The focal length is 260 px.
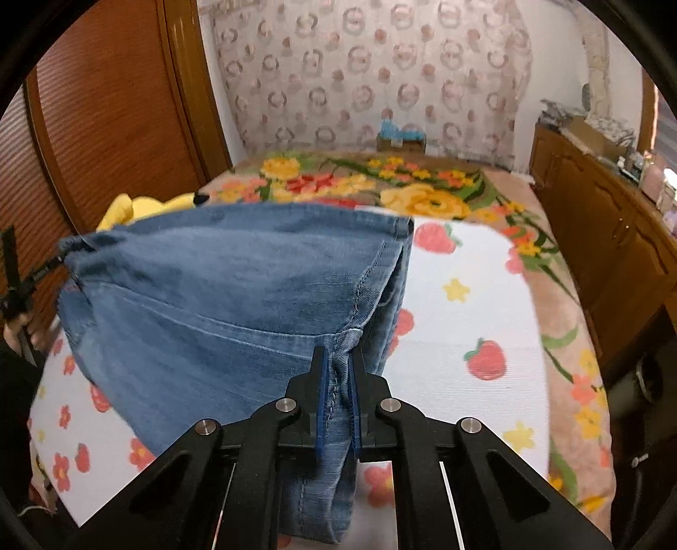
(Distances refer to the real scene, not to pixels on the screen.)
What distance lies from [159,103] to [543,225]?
5.207ft

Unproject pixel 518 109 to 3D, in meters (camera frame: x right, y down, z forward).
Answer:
(1.278, -1.244, 1.178)

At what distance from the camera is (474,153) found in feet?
5.029

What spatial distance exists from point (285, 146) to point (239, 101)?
554 mm

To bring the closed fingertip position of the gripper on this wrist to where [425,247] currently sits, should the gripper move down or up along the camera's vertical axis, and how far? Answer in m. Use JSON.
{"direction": "up", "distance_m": 0.088}

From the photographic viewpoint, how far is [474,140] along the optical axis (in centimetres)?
145.7

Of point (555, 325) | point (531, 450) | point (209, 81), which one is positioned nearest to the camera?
point (531, 450)

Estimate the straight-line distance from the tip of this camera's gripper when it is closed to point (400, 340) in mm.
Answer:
129

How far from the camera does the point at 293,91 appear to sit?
1.478 meters

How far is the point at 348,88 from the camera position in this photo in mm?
1414

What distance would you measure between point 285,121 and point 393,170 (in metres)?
1.169

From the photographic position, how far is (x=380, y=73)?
1.294 metres

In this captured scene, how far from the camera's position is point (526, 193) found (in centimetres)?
90.4

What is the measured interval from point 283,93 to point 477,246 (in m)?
1.879

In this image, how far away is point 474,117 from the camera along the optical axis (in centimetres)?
134.4

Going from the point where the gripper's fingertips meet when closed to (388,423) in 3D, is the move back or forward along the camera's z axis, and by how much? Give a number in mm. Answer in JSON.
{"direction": "back", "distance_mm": 59}

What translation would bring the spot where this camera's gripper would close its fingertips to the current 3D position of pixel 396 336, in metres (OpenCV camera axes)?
(0.056, 0.012, 0.116)

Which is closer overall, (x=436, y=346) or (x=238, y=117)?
(x=436, y=346)

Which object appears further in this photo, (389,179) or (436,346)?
(389,179)

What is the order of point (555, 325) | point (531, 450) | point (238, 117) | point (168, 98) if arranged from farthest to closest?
point (238, 117) > point (168, 98) > point (555, 325) > point (531, 450)

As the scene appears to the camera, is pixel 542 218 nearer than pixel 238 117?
Yes

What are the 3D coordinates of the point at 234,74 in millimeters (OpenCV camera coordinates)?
(-775, -1609, 1383)

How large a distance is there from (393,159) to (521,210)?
0.637m

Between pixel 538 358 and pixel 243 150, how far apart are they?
2.344 meters

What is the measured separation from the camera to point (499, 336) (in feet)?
0.772

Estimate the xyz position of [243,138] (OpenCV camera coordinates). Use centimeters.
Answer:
(-77.5, -122.9, 183.0)

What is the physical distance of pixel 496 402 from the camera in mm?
192
